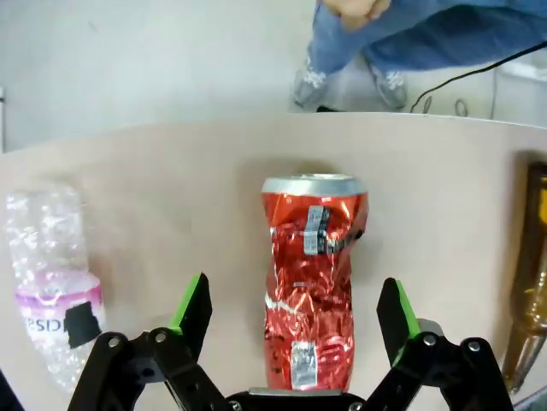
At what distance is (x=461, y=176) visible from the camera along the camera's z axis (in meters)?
0.169

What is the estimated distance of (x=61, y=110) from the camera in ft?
3.068

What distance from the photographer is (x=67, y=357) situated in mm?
146

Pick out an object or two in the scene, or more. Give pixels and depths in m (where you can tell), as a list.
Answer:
- black cable [532,49]
- floor [128,61]: 0.907 m

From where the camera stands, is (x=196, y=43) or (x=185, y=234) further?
(x=196, y=43)

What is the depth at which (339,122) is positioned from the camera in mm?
165

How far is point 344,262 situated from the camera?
13.8cm

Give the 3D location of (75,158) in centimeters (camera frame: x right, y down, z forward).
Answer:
(-12.5, -3.2, 16.7)

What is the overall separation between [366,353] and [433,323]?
106mm

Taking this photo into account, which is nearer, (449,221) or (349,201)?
(349,201)

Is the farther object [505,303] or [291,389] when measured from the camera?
[505,303]

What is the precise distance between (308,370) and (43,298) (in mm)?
153

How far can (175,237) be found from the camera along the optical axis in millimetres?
177

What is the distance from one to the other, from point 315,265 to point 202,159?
0.282 ft

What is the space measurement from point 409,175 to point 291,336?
112mm

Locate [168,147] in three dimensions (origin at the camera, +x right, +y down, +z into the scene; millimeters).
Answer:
(-59, -35, 167)

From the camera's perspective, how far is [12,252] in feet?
0.460

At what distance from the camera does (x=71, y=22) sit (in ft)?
2.904
